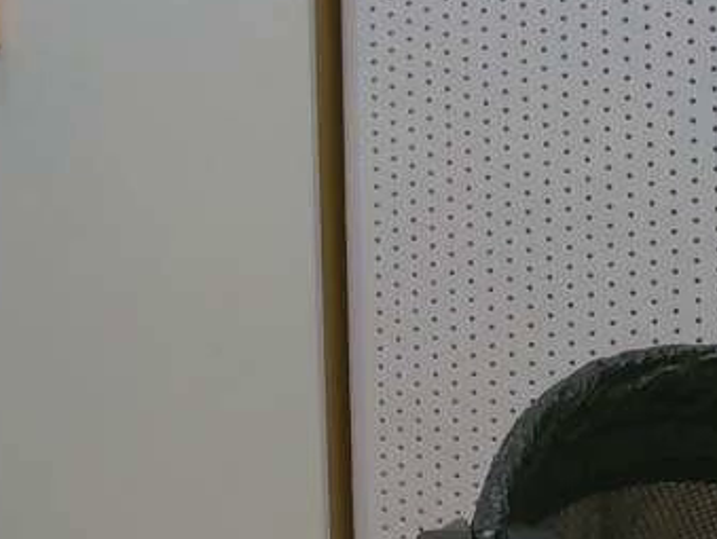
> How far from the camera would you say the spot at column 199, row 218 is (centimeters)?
approximately 79.9 centimeters
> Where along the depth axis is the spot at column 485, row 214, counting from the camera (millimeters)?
approximately 714 millimeters
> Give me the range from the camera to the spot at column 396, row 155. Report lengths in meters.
approximately 0.748 meters
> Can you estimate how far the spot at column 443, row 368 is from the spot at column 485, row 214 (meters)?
approximately 0.138 meters
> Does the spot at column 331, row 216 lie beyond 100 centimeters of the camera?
no
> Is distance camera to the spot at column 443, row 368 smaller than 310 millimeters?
no
